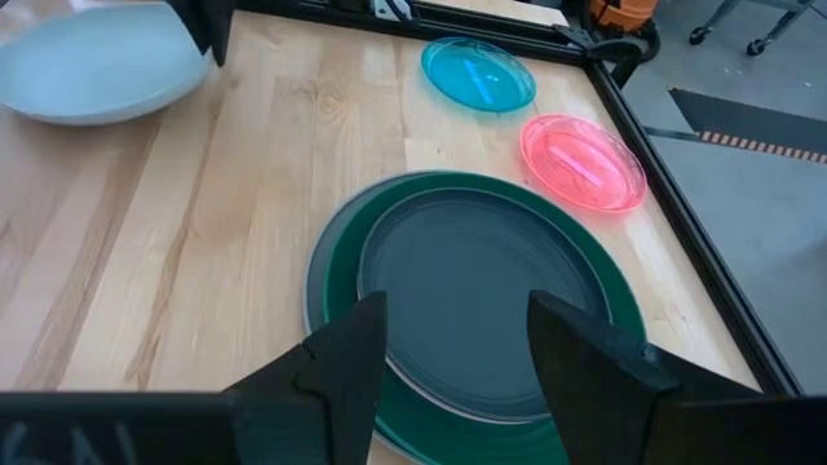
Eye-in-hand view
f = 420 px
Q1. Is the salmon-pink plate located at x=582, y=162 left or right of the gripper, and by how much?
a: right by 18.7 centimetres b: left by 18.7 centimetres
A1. a

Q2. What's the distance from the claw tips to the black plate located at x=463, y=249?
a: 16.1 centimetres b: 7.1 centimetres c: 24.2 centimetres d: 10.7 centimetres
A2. c

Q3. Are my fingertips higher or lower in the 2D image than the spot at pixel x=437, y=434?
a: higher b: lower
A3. a

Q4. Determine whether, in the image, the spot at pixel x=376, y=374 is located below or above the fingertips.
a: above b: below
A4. b

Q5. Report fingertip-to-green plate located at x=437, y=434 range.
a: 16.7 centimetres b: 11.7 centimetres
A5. a

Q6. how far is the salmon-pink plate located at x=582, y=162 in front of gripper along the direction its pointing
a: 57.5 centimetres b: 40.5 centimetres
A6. b

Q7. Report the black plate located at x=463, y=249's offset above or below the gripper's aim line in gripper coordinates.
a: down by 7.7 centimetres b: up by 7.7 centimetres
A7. a

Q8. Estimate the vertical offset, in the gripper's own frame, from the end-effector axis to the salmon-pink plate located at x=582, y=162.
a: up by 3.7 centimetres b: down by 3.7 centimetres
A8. b

